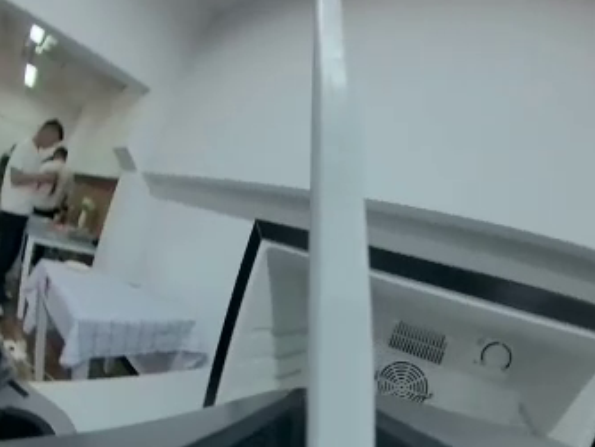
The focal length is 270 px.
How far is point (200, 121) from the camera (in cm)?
179.0
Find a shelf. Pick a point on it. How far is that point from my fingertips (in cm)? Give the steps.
Where the fingertips would meet: at (297, 388), depth ≈ 10.7 cm
Shelf: at (337, 276), depth ≈ 7.6 cm
Forward = object depth - fingertip depth = 7.6 - 10.7 = -3.1 cm
Right of the fingertips ≈ 1.4 cm
Down from the fingertips ≈ -4.9 cm
Straight-line distance = sqrt(forward^2 + right^2 + down^2) = sqrt((-3.1)^2 + 1.4^2 + (-4.9)^2) = 6.0 cm
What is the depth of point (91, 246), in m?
2.448
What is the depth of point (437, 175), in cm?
87.4
